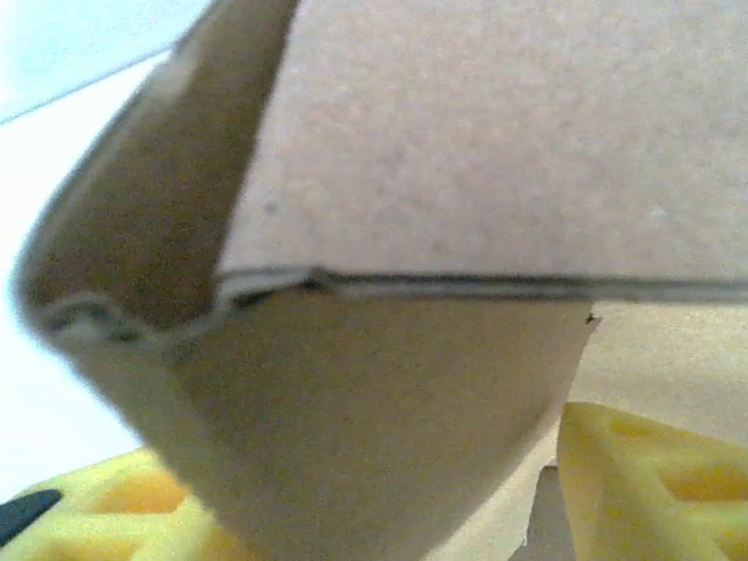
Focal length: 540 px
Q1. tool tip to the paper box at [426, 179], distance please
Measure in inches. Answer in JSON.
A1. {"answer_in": 2.4}

